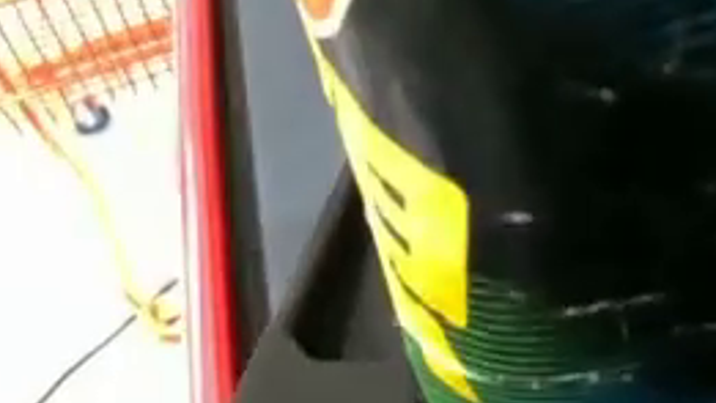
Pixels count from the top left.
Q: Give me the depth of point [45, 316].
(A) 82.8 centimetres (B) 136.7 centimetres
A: B
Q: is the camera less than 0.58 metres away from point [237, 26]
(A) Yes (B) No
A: A
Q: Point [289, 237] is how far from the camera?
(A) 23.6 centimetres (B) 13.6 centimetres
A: A
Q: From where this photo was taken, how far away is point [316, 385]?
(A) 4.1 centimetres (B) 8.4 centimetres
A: B
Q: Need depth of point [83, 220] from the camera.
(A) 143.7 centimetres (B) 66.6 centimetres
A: A
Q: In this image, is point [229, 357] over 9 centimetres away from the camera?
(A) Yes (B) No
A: A
